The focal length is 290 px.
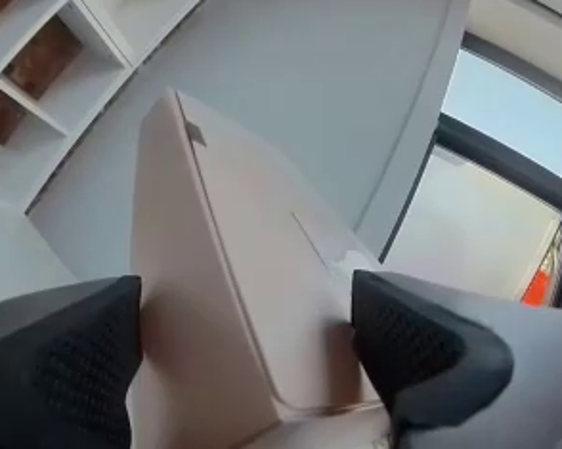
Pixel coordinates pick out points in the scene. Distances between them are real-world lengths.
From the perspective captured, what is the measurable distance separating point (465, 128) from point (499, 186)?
338 millimetres

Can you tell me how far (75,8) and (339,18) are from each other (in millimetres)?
981

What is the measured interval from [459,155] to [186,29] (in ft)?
4.466

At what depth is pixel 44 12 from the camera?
0.352 metres

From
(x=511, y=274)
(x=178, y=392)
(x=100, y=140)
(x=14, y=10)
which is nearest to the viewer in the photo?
(x=178, y=392)

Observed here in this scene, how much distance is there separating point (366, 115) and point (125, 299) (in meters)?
0.968

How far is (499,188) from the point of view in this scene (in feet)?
3.981

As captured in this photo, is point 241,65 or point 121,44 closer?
point 121,44

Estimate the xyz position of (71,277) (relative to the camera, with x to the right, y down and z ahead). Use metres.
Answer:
(-0.459, 0.145, 0.573)

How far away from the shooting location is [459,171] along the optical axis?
48.59 inches

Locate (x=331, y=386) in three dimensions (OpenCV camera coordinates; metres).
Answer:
(0.014, 0.045, 0.080)

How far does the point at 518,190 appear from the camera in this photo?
1204mm

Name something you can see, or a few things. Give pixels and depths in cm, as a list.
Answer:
- board [215,268]: 8.4 cm

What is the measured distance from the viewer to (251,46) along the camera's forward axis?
38.33 inches

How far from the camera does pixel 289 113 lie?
92.3 cm

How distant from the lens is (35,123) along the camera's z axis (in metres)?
0.613

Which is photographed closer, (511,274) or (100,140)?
(100,140)

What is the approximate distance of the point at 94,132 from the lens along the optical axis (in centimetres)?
96.7
